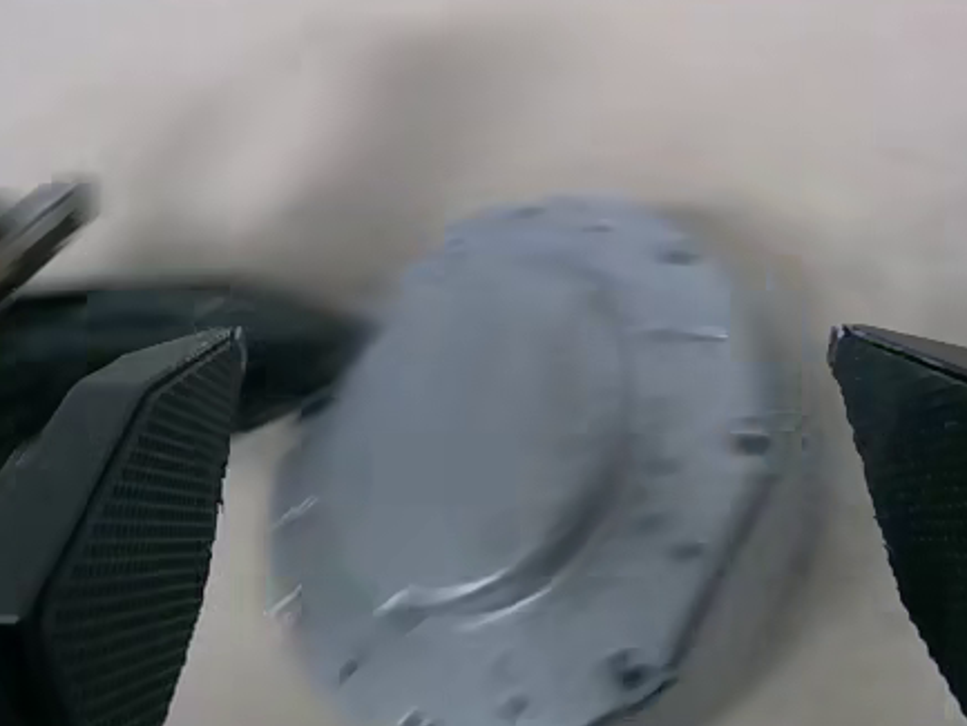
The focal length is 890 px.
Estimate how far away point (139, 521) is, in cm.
7.1
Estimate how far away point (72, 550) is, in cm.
6.1
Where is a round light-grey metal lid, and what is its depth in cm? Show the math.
Location: (521, 499)
Endpoints: (359, 719), (715, 263)
Size in the image = sqrt((715 - 359)^2 + (719 - 263)^2) = 579 px
Real size ≈ 8.7 cm
Distance from the camera = focal length * real size / size in the image = 890 * 8.7 / 579 = 13.4 cm
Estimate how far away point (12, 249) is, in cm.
16.9
